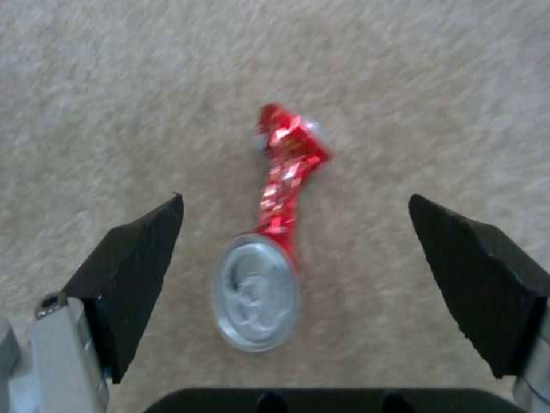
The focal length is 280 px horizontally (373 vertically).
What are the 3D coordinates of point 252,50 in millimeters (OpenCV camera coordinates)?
(-22, -109, 258)

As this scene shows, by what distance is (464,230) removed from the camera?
9.1 cm

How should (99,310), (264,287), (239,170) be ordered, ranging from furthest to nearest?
(239,170) > (264,287) > (99,310)

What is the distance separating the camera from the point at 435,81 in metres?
0.23

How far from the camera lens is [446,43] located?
0.785 feet

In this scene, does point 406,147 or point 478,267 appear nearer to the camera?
point 478,267

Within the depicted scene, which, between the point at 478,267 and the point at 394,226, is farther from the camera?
the point at 394,226

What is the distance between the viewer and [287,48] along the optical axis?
0.25 meters

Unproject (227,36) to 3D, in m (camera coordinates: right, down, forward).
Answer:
(-0.046, -0.123, 0.267)

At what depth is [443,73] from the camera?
22.9 centimetres

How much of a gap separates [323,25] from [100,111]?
217mm

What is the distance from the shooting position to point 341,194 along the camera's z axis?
0.669ft

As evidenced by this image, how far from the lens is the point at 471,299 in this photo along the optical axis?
86mm

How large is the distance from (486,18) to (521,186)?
0.13 metres

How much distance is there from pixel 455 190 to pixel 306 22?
17.2cm

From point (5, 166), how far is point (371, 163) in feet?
1.03

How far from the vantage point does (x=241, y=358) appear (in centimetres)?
17.5

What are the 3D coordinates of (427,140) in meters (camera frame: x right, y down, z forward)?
(0.117, -0.038, 0.211)

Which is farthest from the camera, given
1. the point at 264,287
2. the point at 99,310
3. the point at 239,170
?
the point at 239,170

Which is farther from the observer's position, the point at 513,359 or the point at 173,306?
the point at 173,306

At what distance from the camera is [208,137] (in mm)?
231

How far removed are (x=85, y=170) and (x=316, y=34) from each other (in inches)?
8.83

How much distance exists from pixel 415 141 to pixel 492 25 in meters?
0.12
